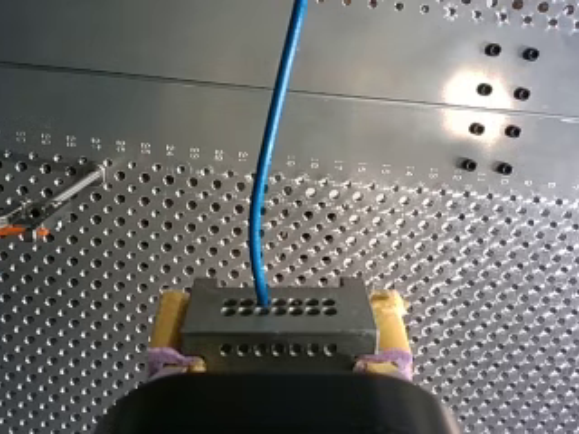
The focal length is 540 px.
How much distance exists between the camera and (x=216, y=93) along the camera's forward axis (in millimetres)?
433

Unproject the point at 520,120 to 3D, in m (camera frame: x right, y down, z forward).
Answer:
(0.186, -0.078, 0.450)

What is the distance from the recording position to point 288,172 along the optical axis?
45.4 cm

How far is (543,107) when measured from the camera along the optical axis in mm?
447

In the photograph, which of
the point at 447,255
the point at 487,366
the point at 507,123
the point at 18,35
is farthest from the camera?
the point at 487,366

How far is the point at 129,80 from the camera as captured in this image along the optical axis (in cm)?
42.8

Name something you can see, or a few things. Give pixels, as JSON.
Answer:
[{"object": "connector", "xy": [277, 319]}]

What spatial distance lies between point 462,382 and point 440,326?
65 mm

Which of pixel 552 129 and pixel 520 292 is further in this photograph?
pixel 520 292

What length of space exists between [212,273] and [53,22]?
0.236m

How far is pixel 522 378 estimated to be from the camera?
1.706 feet

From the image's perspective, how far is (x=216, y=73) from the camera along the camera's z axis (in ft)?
1.408

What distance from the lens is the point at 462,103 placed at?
0.444 metres

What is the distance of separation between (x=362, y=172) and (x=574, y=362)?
0.905ft

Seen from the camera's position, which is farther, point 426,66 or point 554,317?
point 554,317

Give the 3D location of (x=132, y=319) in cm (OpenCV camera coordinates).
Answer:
(-14.2, 9.3, 48.9)

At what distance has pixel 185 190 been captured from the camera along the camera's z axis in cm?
45.4

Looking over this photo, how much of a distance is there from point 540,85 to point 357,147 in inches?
5.91
